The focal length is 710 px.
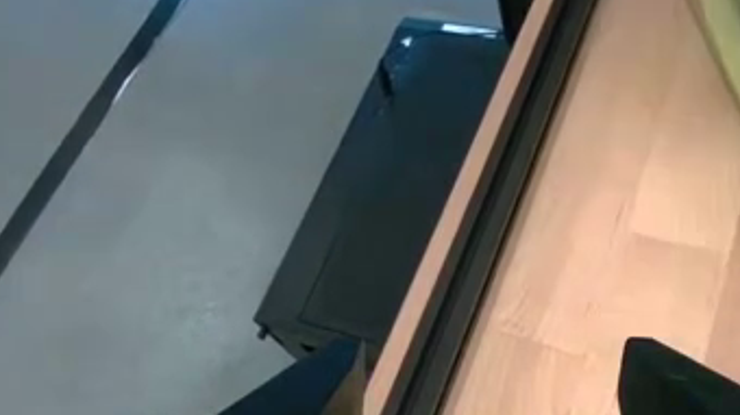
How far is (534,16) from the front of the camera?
1.306 feet

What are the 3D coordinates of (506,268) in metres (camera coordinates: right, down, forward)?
(0.065, 0.029, 0.330)

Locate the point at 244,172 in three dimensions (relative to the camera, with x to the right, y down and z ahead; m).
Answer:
(-0.269, -0.074, 1.578)

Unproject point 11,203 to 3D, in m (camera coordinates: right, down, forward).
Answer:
(-0.826, -0.007, 1.712)

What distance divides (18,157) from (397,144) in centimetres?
130.7

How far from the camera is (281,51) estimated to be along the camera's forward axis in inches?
68.51

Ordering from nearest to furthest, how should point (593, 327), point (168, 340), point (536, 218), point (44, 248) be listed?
point (593, 327), point (536, 218), point (168, 340), point (44, 248)

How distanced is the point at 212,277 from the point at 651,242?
1234 millimetres

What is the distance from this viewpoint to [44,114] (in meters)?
1.84

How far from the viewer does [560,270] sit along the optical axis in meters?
0.32

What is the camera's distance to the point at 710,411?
0.238ft

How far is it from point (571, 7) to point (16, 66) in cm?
189.8

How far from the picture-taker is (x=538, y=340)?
308 millimetres

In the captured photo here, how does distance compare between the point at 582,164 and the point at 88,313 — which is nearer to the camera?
the point at 582,164

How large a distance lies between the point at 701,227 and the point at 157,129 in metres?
1.55

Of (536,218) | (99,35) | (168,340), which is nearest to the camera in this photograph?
(536,218)

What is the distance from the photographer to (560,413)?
11.38 inches

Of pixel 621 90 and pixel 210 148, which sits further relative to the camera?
pixel 210 148

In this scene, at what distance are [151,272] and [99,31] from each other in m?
0.79

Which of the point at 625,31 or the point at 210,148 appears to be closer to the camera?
the point at 625,31

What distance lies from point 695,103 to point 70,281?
145.9 cm

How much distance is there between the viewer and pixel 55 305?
1.53 metres

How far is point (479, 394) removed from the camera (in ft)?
0.99
